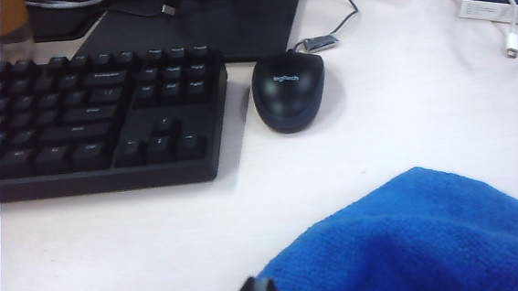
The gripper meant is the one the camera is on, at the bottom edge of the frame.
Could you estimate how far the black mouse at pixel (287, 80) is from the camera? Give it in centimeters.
33.0
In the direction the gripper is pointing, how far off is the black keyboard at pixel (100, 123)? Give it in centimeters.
19.3
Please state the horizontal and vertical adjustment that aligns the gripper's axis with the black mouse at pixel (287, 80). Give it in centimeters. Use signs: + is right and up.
[-0.3, -5.5]
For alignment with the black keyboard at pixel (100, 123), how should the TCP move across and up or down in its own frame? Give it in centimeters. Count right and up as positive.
[-13.5, -6.9]
